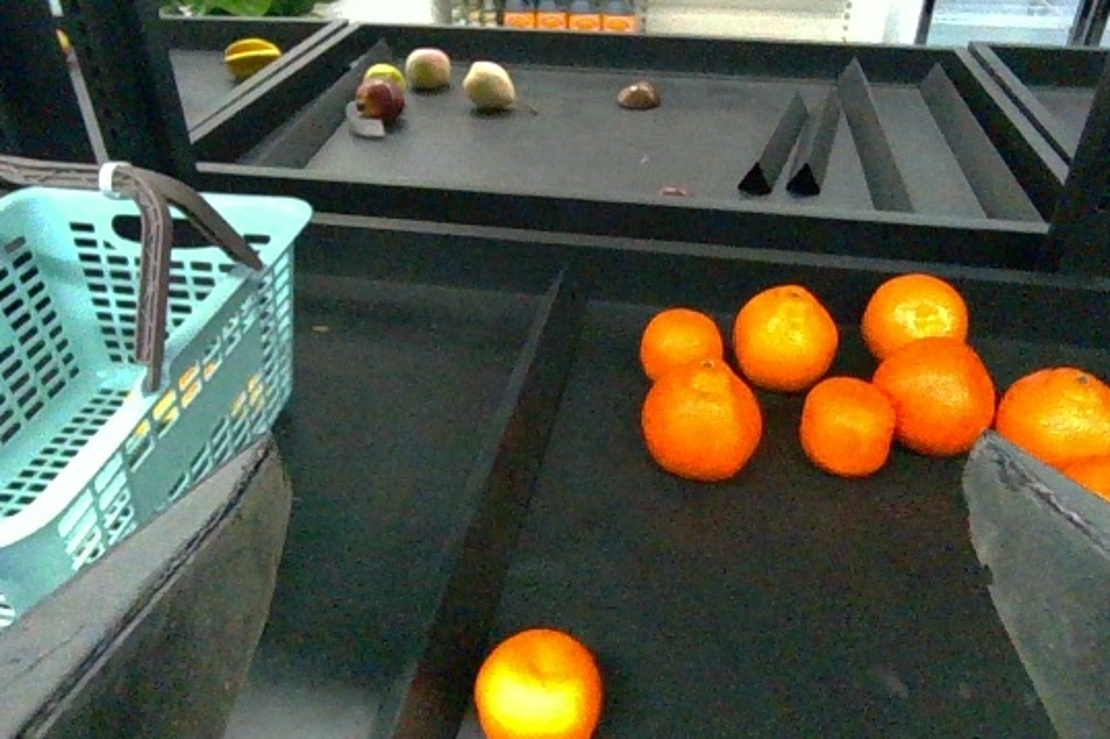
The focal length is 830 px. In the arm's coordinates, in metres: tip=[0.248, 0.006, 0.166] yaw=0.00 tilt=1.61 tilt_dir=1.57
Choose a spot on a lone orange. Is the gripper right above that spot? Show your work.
Lone orange: at (537, 694)
Spot straight below the gripper: below the picture
Error right in the picture ≈ -0.020 m
Error up in the picture ≈ 0.217 m
Picture right, in the arm's axes = (cos(yaw), sin(yaw)) = (cos(0.00), sin(0.00)) = (1.000, 0.000)
Picture up, in the arm's axes = (-sin(yaw), cos(yaw)) = (0.000, 1.000)
Move = error right · picture right + error up · picture up = -0.020 · (1.000, 0.000) + 0.217 · (0.000, 1.000) = (-0.020, 0.217) m
Goal = tip + move = (0.248, 0.006) + (-0.020, 0.217) = (0.228, 0.223) m
Length of the move = √((-0.020)² + 0.217²) = 0.218 m
Lined up (within 0.02 m)? 0.218 ≥ 0.02, so no
